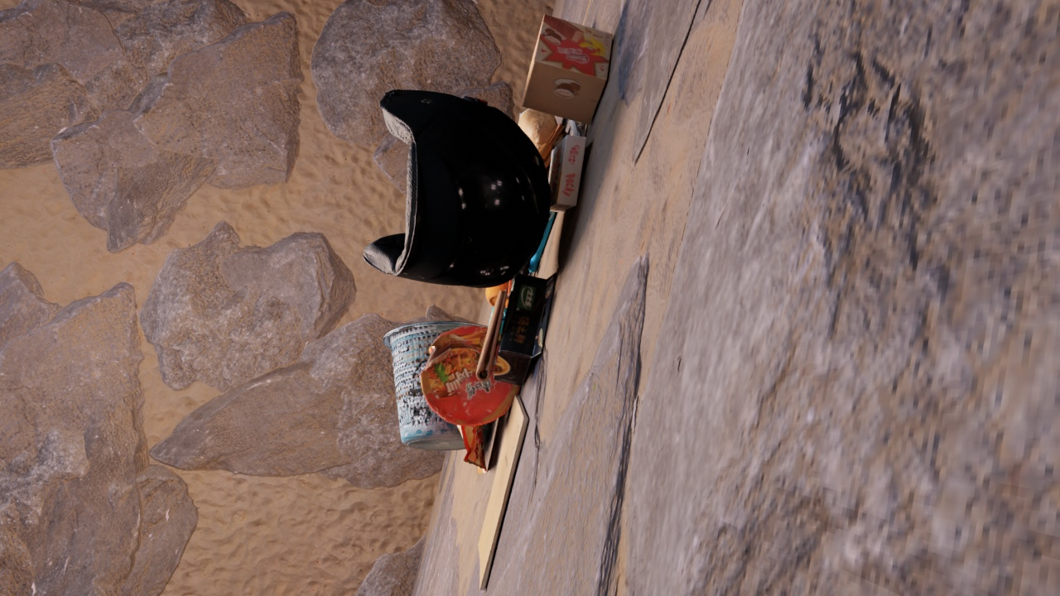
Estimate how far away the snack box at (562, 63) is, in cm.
96.2
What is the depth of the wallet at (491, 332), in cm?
96.9
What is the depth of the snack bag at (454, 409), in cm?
119.0
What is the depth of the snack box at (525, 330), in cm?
97.3
